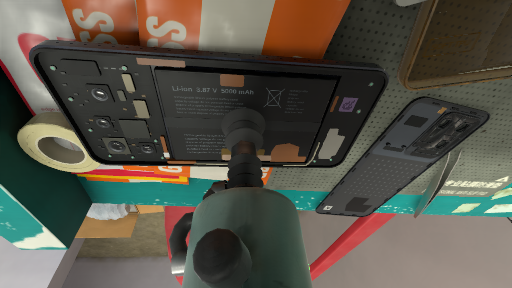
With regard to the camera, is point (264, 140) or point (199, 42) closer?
point (199, 42)

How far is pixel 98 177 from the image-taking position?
18.9cm

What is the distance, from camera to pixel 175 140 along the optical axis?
0.420ft

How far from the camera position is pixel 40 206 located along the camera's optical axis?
155mm

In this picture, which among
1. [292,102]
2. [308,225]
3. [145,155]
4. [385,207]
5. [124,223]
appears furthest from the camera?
[308,225]

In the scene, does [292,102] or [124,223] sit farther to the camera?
[124,223]

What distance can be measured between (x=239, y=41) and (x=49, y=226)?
0.195m

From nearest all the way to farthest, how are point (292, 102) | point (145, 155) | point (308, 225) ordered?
point (292, 102)
point (145, 155)
point (308, 225)

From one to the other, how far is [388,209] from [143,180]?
0.282 metres

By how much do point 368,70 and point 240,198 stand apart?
86 millimetres

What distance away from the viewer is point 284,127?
12.6cm

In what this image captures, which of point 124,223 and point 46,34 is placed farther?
point 124,223

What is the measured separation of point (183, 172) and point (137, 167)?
0.036 meters

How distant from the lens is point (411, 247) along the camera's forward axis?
2.671 feet

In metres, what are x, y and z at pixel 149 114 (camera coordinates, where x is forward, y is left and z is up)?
(0.116, 0.056, 0.016)

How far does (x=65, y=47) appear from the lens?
89mm

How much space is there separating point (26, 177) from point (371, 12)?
228 mm

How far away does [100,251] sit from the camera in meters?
2.138

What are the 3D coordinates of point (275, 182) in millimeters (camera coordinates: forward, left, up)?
(214, -19, -38)

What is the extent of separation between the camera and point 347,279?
1165 millimetres

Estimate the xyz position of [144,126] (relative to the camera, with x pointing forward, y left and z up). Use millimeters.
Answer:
(121, 61, 10)

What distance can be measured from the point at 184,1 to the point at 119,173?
0.146m

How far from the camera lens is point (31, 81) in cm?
11.8
